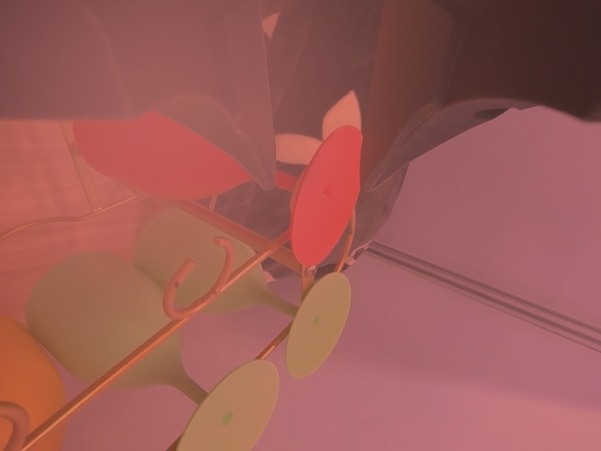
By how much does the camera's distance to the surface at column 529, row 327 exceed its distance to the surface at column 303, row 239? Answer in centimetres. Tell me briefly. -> 48.8cm farther.
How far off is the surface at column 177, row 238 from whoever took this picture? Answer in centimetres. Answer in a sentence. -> It's roughly 29.2cm from the lens.
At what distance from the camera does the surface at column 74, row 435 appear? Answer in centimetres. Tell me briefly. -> 32.8cm, roughly.
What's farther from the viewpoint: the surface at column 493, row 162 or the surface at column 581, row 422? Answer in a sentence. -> I'd go with the surface at column 493, row 162.
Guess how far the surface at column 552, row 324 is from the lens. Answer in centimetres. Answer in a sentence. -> That's 66.4cm.
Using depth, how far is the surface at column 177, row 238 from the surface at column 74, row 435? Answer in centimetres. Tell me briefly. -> Close to 21.3cm.
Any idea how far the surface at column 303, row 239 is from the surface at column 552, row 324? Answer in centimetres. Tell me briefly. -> approx 68.9cm
